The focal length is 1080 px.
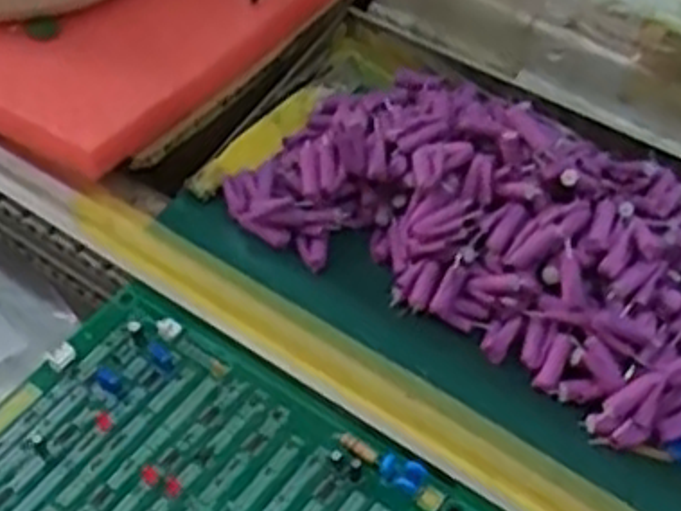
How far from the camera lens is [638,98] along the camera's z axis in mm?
584

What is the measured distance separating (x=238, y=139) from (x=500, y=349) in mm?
175

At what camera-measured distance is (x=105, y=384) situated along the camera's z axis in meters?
0.473

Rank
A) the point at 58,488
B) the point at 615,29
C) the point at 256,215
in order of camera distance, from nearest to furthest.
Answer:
the point at 58,488 < the point at 256,215 < the point at 615,29

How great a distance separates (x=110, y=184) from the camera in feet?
1.728

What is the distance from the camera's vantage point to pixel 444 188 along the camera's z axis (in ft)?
1.621

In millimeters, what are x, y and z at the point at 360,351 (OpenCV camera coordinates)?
(8, 41, 463)

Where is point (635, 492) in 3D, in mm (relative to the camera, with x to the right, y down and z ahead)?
(115, 93, 439)

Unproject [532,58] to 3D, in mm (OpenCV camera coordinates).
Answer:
(106, -109, 605)

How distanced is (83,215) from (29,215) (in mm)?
32

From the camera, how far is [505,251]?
48.5cm

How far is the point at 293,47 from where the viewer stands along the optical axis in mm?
592

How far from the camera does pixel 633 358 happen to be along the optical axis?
0.467 meters

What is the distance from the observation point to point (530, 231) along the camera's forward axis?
483 mm

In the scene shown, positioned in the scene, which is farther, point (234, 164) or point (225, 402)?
point (234, 164)

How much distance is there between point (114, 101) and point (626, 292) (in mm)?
255

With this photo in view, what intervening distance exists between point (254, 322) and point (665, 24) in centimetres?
25.5

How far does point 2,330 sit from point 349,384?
8.65 inches

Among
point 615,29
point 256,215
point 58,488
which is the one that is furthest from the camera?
point 615,29

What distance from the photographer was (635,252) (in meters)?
0.474

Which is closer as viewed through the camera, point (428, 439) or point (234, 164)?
point (428, 439)

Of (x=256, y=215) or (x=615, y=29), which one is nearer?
(x=256, y=215)

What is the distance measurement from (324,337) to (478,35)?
9.22 inches
